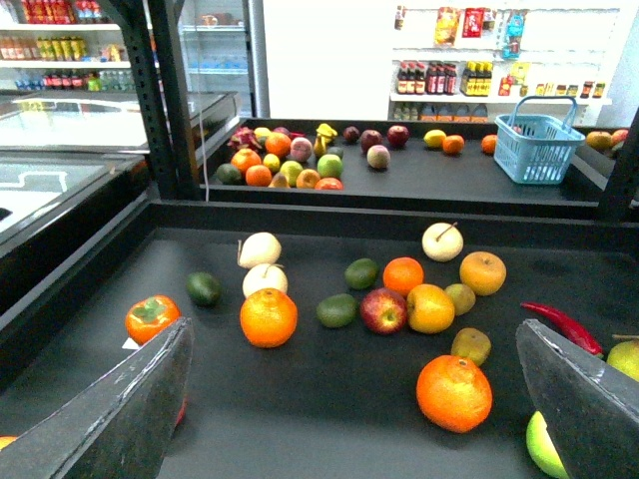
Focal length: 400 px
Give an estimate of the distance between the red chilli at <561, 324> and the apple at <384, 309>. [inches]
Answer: about 12.9 in
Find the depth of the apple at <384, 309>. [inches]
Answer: about 26.2 in
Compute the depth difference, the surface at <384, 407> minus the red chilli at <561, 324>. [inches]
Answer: about -5.3 in
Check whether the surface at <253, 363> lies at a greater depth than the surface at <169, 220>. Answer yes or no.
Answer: no
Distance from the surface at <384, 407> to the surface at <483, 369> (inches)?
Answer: about 7.0 in
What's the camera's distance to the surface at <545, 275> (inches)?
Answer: about 33.6 in
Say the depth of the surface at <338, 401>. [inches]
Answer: about 22.9 in
